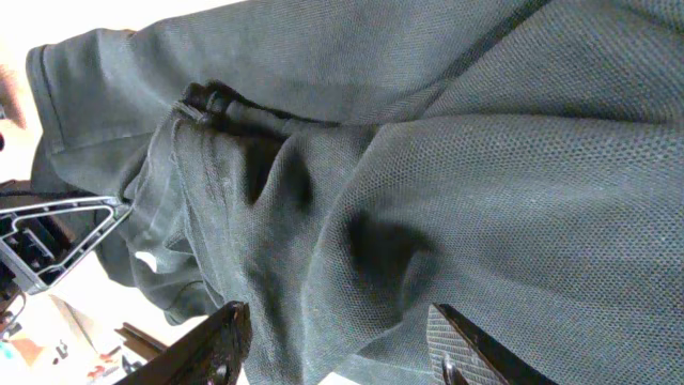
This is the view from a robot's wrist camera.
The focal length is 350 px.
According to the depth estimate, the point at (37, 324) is 177.6 centimeters from the camera.
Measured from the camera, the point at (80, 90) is 24.3 centimeters away.
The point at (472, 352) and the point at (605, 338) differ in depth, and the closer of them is the point at (472, 352).
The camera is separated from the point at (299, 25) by 14.7 centimeters.
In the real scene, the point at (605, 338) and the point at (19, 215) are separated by 30.8 centimeters, point to point.
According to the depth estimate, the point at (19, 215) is 21.4 centimeters from the camera.
